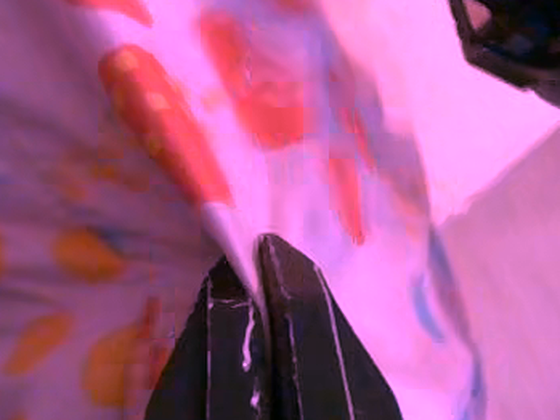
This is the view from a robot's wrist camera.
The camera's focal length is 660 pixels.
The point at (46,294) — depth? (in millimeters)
126
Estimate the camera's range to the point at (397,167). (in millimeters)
215
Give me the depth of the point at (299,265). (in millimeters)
93
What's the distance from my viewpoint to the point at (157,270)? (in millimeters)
115
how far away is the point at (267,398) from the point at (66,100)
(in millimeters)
69
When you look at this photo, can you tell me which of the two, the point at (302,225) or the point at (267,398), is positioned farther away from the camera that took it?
point at (302,225)
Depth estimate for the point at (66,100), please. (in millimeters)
117
